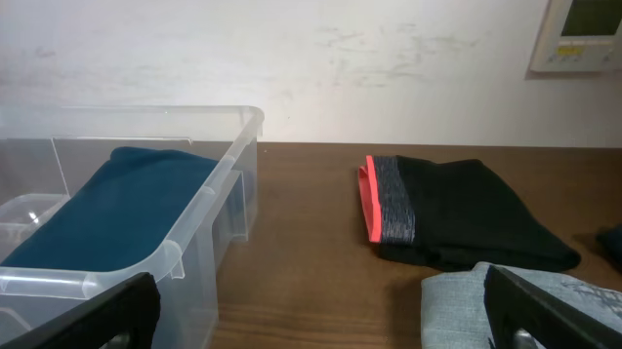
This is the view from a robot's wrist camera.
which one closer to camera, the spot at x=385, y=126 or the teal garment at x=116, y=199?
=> the teal garment at x=116, y=199
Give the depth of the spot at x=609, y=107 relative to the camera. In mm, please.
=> approximately 566 mm
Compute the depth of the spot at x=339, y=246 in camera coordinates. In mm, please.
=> approximately 371 mm
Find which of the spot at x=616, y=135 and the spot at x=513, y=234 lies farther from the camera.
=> the spot at x=616, y=135
